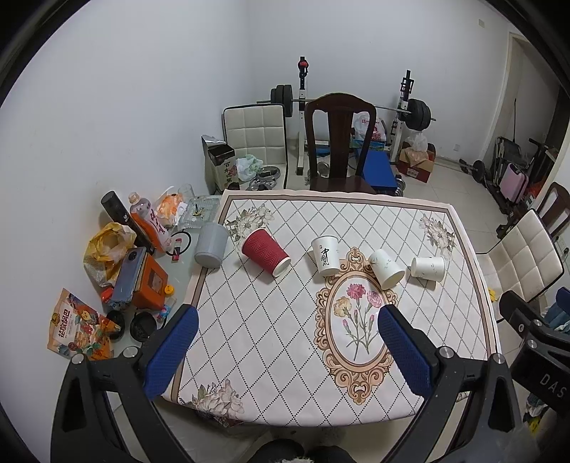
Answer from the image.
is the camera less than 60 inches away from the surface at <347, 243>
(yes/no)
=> yes
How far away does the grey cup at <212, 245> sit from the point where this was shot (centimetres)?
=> 54.9 centimetres
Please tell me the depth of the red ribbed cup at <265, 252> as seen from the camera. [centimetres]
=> 53.2 centimetres
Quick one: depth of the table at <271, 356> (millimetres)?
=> 439 millimetres
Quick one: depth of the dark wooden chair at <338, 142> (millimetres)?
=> 1179 millimetres
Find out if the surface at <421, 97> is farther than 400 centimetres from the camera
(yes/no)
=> no
